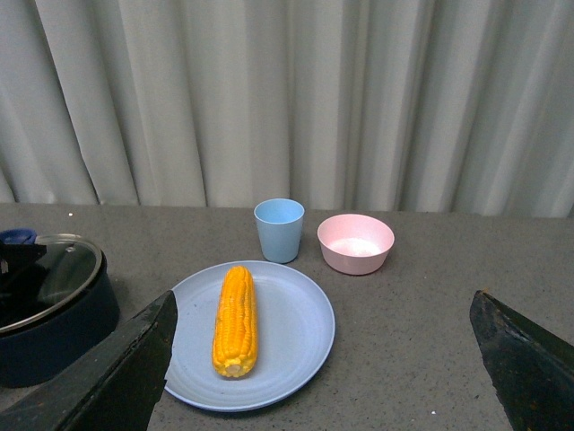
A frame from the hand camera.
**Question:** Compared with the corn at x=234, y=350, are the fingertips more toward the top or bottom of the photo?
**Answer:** The fingertips are nearer the top of the photo than the corn at x=234, y=350.

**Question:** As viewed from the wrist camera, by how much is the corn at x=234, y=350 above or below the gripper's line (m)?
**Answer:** Go 0.234 metres down.

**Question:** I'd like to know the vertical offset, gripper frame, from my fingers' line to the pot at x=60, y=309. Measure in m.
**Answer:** You need 0.196 metres down.

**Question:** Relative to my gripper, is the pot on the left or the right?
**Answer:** Looks like left.

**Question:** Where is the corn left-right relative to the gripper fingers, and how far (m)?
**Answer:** From here, 0.064 metres to the left.

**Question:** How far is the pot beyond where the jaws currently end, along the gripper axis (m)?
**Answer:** 0.196 metres more.

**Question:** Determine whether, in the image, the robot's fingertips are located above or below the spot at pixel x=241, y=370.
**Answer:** In the image, the robot's fingertips are above the spot at pixel x=241, y=370.

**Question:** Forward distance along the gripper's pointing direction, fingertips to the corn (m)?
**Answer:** The corn is 0.177 metres ahead.

